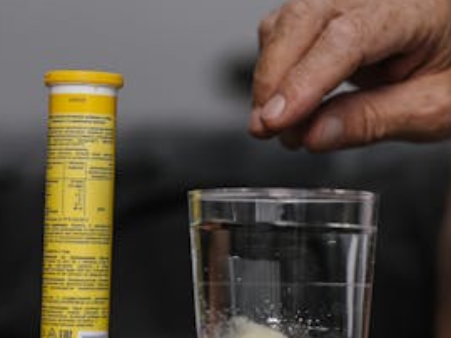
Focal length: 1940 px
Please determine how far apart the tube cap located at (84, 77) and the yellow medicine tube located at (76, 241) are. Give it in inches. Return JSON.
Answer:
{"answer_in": 2.7}
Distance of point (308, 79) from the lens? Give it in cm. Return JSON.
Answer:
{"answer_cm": 82.7}
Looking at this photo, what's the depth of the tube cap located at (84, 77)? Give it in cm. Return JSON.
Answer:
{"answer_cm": 80.8}
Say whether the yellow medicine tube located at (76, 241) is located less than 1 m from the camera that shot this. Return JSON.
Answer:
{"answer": true}
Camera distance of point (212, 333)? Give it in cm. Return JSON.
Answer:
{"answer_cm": 78.6}
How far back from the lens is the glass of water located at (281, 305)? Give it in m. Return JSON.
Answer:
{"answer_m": 0.769}
